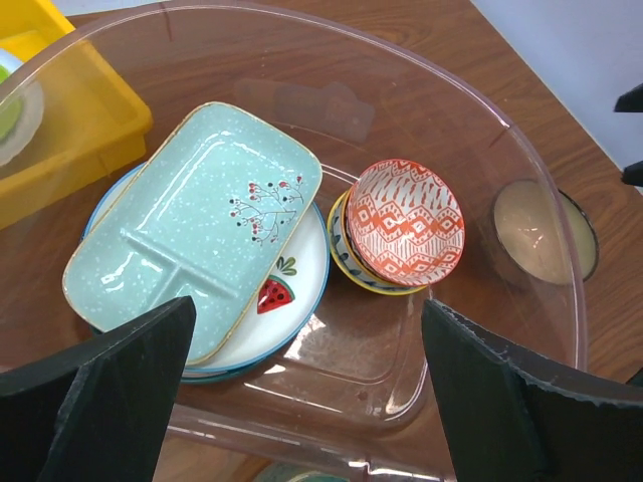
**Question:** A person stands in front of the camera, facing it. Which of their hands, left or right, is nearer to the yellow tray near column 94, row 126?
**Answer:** Right

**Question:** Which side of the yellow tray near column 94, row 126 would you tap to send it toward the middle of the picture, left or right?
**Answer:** Left

